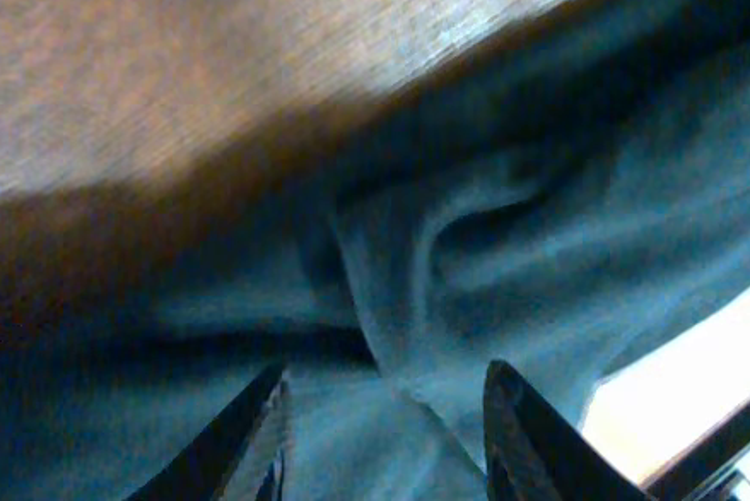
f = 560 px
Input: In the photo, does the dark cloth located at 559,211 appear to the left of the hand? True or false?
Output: false
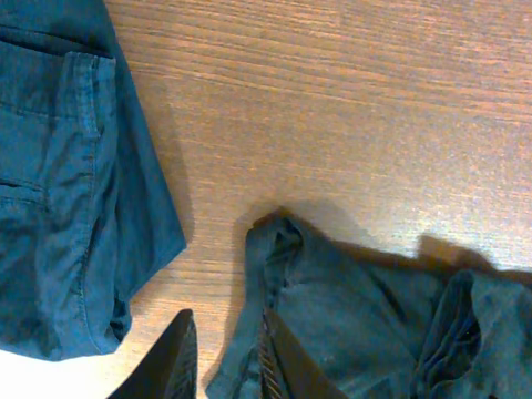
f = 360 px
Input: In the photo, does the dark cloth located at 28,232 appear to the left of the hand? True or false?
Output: true
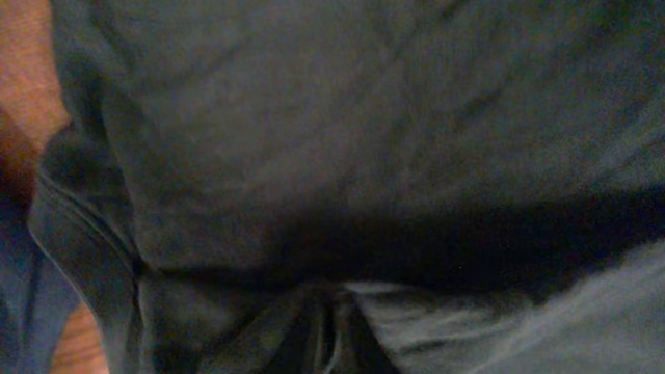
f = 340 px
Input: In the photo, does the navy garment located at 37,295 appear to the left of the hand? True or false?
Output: true
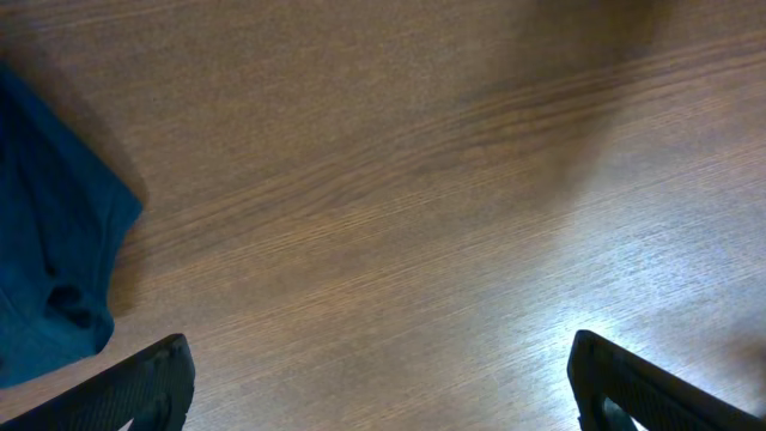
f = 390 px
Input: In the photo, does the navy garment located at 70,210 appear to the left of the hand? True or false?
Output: true
